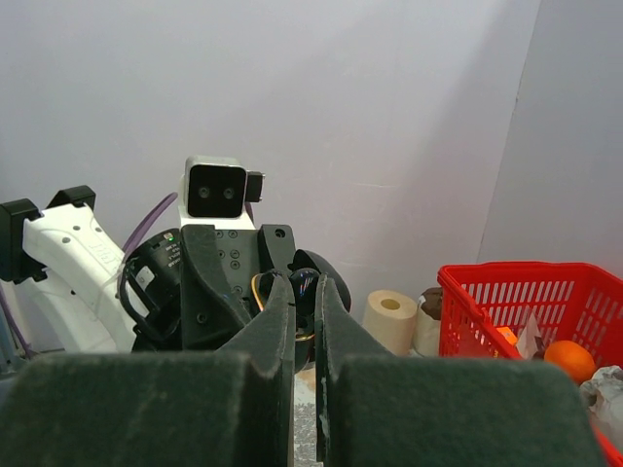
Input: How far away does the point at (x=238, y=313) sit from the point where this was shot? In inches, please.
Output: About 7.5 inches
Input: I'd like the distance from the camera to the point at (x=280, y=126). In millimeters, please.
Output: About 725 millimeters
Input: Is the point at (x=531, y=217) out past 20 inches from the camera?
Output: Yes
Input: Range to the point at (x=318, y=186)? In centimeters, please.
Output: About 79.0 centimeters
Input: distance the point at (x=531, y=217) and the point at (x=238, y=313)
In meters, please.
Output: About 0.820 meters
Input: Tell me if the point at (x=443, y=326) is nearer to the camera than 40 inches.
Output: Yes
